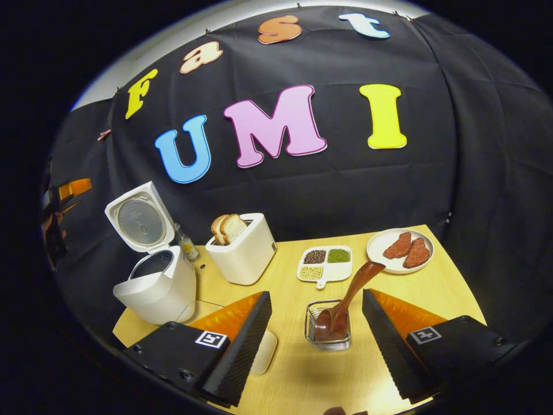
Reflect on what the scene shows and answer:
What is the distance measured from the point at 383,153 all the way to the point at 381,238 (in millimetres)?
343

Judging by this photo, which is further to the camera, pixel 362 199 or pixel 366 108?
pixel 362 199

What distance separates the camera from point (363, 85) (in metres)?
0.459

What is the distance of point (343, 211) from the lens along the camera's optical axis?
68.2 centimetres

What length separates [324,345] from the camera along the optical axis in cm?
22.2

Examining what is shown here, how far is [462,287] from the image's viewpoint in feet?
0.705

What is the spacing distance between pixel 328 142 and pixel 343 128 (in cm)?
7.8

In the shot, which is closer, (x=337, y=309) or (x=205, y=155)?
(x=337, y=309)

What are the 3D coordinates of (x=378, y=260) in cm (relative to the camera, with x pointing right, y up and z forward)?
(26.8, -16.5, 42.1)

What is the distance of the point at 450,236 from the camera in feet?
1.828

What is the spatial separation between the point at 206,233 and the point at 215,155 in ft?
1.471

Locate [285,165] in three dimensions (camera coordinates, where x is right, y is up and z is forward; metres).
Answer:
(0.029, 0.174, 0.664)

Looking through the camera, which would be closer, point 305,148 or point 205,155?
point 305,148

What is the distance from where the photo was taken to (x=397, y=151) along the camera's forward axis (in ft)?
1.735

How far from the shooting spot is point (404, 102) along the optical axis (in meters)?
0.440

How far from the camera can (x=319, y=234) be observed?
754 millimetres

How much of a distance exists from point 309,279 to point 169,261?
43.3 centimetres
